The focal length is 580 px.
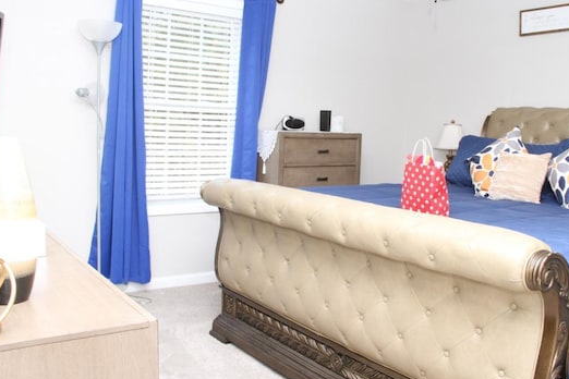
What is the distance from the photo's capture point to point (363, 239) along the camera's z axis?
2137mm

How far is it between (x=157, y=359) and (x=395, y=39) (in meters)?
4.60

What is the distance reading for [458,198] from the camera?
3.27 metres

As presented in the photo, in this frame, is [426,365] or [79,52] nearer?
[426,365]

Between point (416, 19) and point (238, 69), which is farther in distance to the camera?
point (416, 19)

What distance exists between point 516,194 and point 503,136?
1102mm

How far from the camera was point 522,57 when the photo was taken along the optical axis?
14.6ft

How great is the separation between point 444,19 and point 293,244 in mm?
3253

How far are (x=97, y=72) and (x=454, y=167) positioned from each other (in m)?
2.49

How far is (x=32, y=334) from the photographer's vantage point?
1072mm

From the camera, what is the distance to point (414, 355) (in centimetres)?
207

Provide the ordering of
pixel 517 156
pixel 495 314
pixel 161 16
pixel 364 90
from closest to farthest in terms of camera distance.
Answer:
1. pixel 495 314
2. pixel 517 156
3. pixel 161 16
4. pixel 364 90

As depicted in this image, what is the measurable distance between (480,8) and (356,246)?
11.1 ft

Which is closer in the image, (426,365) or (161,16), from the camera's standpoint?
(426,365)

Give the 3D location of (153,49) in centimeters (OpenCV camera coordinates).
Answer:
(-93, -99, 408)

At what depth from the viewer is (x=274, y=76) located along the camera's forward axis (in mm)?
4558

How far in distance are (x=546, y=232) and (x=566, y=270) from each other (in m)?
0.58

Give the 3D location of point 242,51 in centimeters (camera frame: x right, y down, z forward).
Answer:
(-31, -103, 428)

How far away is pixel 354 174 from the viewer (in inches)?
182

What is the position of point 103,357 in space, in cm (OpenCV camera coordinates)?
(-35, 32, 112)

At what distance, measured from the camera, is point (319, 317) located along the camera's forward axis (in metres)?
2.54

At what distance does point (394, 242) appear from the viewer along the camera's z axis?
200 cm

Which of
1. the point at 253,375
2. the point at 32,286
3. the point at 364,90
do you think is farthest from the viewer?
the point at 364,90
